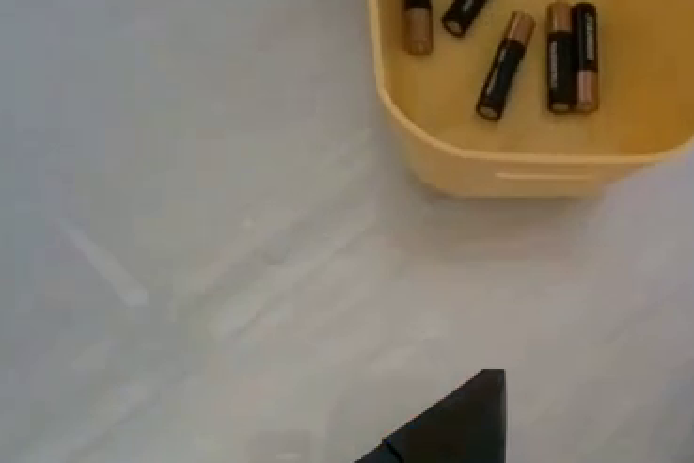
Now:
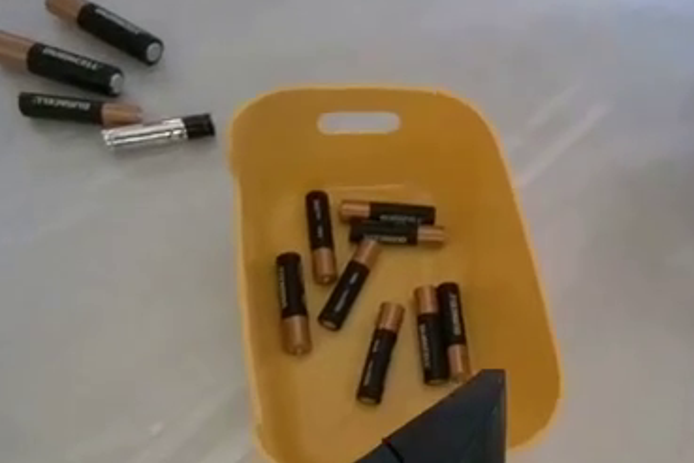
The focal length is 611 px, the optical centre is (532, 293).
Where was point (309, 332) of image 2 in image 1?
[432, 29]
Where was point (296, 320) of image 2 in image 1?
[420, 13]
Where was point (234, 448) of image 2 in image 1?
[347, 135]
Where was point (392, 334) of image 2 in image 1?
[520, 46]
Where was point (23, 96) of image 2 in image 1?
out of view
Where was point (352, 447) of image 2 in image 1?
[466, 156]
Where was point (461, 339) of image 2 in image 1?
[593, 66]
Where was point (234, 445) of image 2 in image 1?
[347, 132]
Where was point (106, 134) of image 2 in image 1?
out of view
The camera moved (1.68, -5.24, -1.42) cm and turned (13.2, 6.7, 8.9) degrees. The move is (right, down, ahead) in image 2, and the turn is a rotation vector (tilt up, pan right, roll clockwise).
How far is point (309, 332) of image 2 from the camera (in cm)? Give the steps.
Same point in image 1: (432, 29)
Lens distortion: small
Corrected for the turn = (432, 29) rotated by (-13.2, -6.7, -8.9) degrees = (338, 201)
Parallax in y = 201 - 332 = -131 px
Pixels from centre = 201 - 293 = -92 px
Depth = (focal length * move down - pixels from centre * move ahead) / parallax = (611 * (-5.24) - (-92) * (-1.42)) / (-131) = (-3201.64 - 130.64) / (-131) = -3332.28 / (-131) = 25.4 cm
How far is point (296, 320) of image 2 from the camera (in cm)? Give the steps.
Same point in image 1: (420, 13)
Lens distortion: small
Corrected for the turn = (420, 13) rotated by (-13.2, -6.7, -8.9) degrees = (325, 188)
Parallax in y = 188 - 320 = -132 px
Pixels from centre = 188 - 293 = -105 px
Depth = (focal length * move down - pixels from centre * move ahead) / parallax = (611 * (-5.24) - (-105) * (-1.42)) / (-132) = (-3201.64 - 149.1) / (-132) = -3350.74 / (-132) = 25.4 cm
